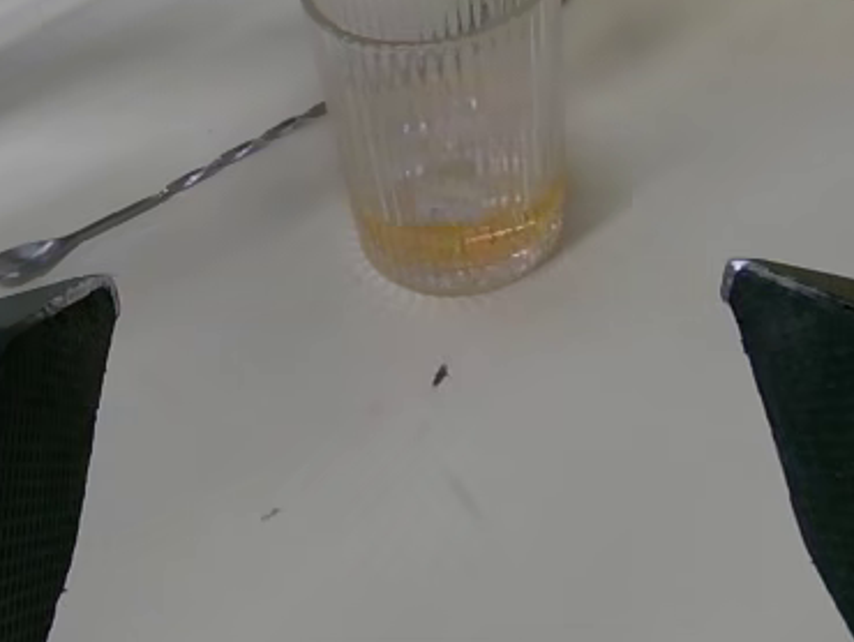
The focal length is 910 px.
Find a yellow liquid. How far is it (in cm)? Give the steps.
Location: (446, 257)
Endpoints: (370, 256), (560, 230)
Size in pixels = sqrt((560 - 370)^2 + (256 - 230)^2) = 192 px
Real size ≈ 5.9 cm
Depth = focal length * real size / size in pixels = 910 * 5.9 / 192 = 28.0 cm
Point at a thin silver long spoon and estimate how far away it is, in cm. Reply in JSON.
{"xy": [21, 264], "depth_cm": 31.5}
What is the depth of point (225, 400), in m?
0.26
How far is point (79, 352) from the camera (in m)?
0.09
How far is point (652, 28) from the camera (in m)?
0.35
